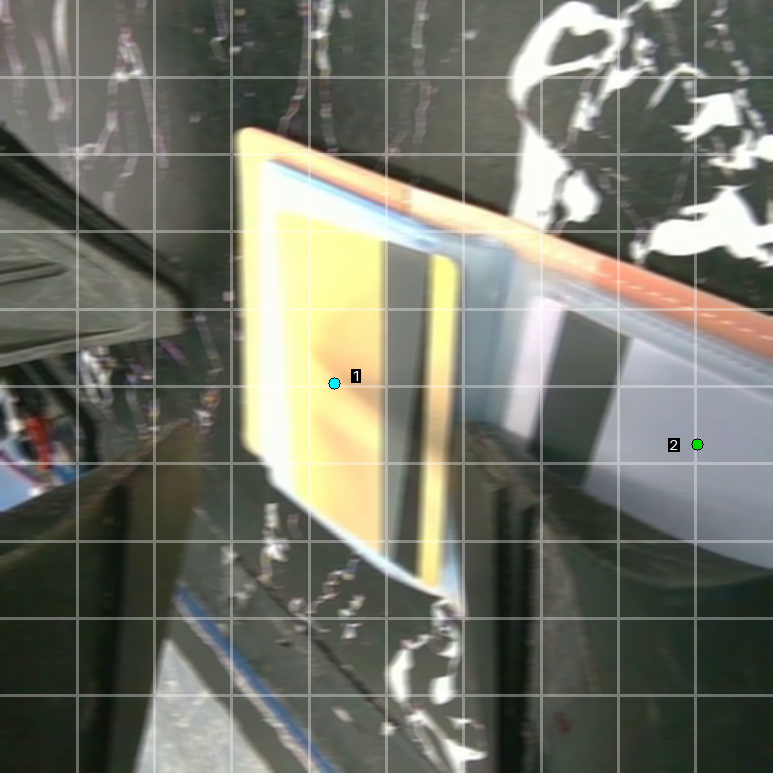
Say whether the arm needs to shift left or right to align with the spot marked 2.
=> right
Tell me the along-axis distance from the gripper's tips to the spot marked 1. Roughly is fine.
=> around 2 centimetres
